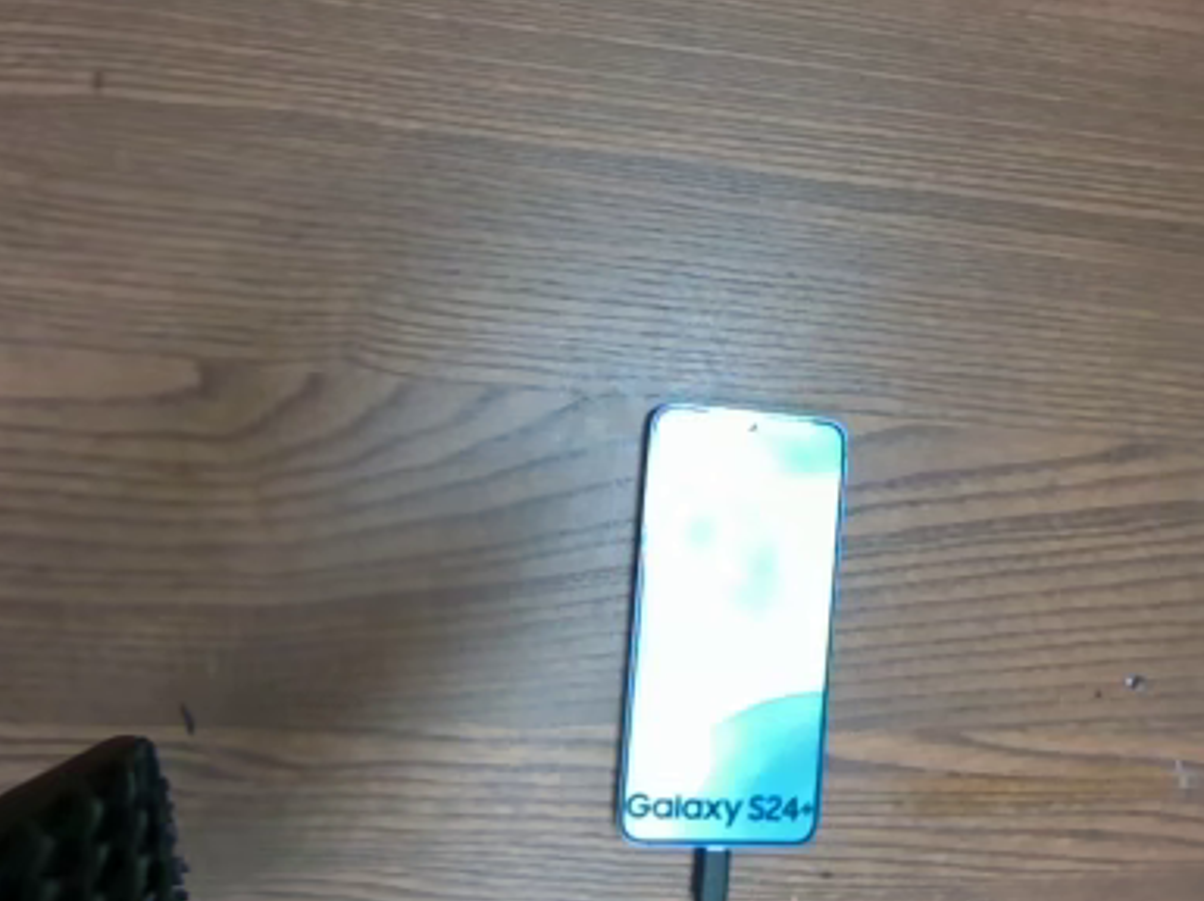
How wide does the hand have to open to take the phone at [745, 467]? 73 mm
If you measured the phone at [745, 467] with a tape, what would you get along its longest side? 158 mm
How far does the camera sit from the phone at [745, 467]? 374 mm
